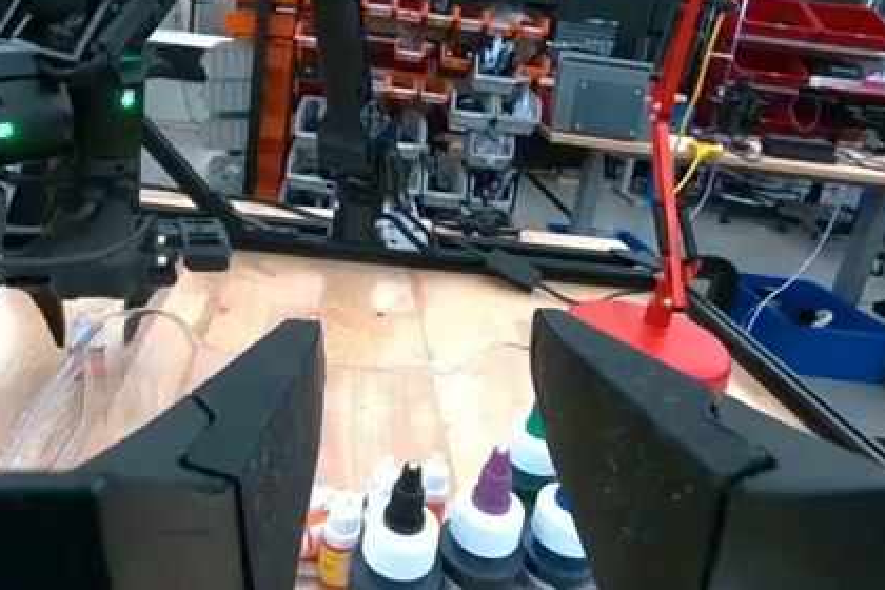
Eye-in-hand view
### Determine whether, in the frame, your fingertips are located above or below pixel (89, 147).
below

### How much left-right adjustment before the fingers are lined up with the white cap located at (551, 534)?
6.3 centimetres to the right

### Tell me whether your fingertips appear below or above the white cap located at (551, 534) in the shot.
above

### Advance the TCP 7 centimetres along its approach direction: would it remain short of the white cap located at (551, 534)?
yes

